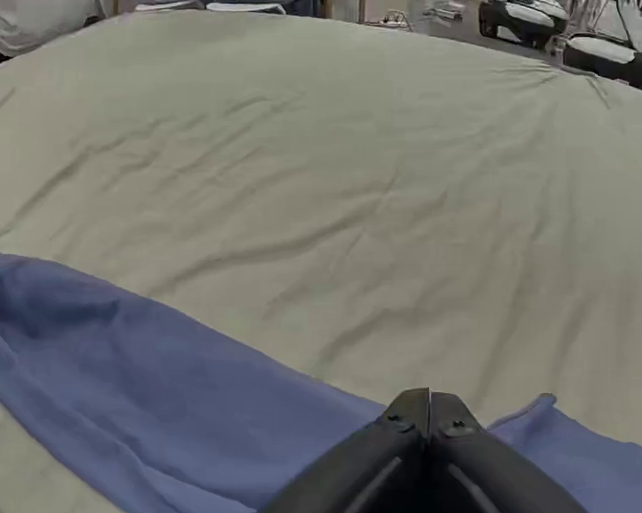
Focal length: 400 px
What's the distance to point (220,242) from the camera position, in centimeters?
33.5 centimeters
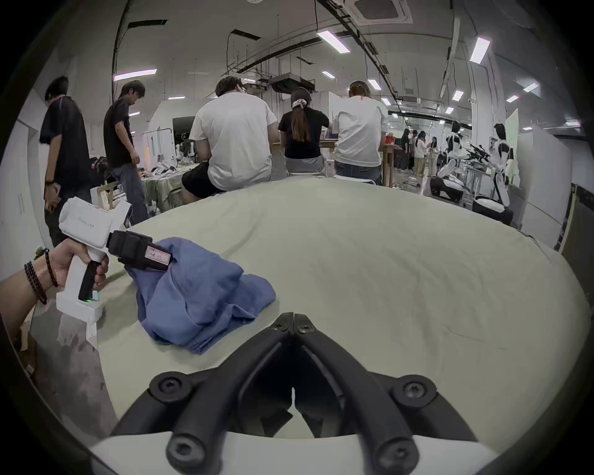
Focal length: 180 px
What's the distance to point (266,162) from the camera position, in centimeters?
105.8 centimeters
